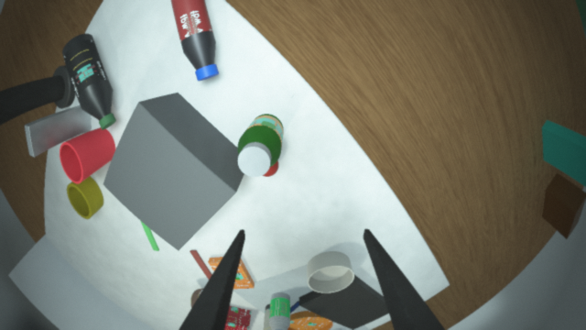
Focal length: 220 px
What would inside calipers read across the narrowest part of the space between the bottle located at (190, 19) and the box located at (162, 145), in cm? Roughly 4.0 cm
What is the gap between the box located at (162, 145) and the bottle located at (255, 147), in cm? Roughly 2.6 cm
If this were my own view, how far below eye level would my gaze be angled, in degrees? Roughly 67 degrees
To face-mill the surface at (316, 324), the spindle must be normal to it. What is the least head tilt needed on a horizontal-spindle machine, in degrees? Roughly 89 degrees
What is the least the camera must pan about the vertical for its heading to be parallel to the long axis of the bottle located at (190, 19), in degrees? Roughly 13 degrees
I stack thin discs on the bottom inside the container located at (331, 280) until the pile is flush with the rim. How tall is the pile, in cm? Roughly 3.2 cm
